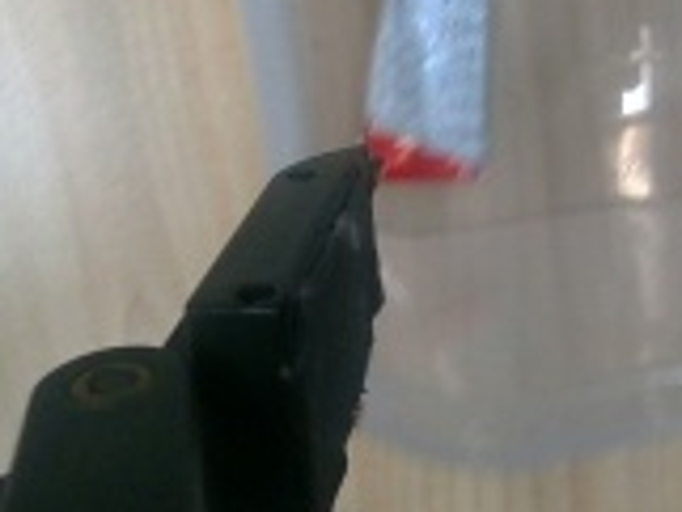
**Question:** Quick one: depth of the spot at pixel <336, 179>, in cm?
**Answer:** It's about 10 cm away.

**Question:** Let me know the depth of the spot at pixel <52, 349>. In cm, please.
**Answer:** I'd say 25 cm.

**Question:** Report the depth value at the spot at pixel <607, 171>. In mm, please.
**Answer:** I'd estimate 247 mm.

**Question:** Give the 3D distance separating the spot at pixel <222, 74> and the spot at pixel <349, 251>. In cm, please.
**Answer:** approx 15 cm

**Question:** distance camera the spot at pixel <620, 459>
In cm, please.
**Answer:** Looks like 28 cm.

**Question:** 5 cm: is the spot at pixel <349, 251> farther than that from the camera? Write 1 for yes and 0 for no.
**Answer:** 1

